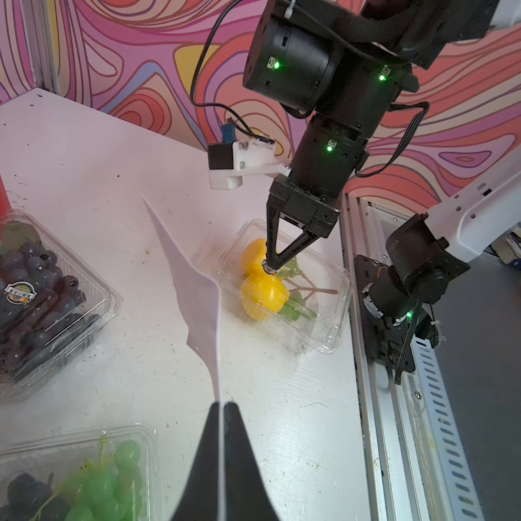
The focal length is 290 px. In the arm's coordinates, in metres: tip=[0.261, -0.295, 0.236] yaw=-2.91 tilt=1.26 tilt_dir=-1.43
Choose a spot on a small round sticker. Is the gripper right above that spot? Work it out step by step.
Small round sticker: at (269, 269)
Going straight down, the gripper lands at: (156, 508)
Offset right in the image ≈ 0.103 m
Offset up in the image ≈ 0.218 m
Image right, in the arm's axes = (cos(yaw), sin(yaw)) = (cos(-2.91), sin(-2.91)) = (-0.973, -0.230)
Image up, in the arm's axes = (-sin(yaw), cos(yaw)) = (0.230, -0.973)
Move = offset right * image right + offset up * image up = 0.103 * (-0.973, -0.230) + 0.218 * (0.230, -0.973) = (-0.050, -0.236) m
Goal = tip + move = (0.261, -0.295) + (-0.050, -0.236) = (0.211, -0.531) m
Distance to move = sqrt((-0.050)^2 + (-0.236)^2) = 0.241 m
Lined up (within 0.02 m)? 0.241 >= 0.02, so no
